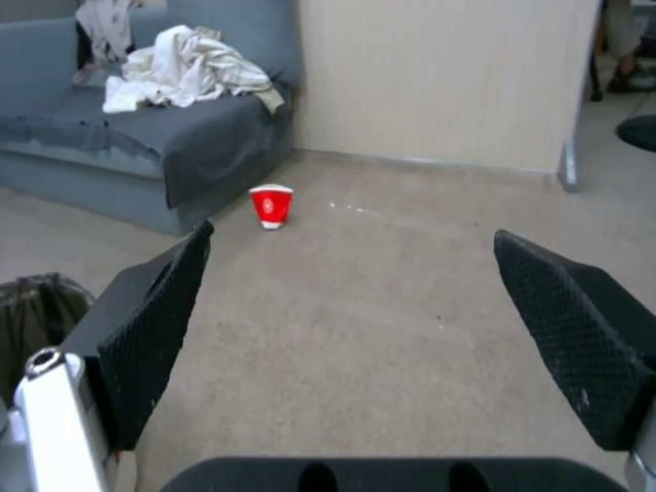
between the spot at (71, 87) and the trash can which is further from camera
The spot at (71, 87)
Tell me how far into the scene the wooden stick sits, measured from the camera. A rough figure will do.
No wooden stick in this image
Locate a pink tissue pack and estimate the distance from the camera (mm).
No pink tissue pack in view
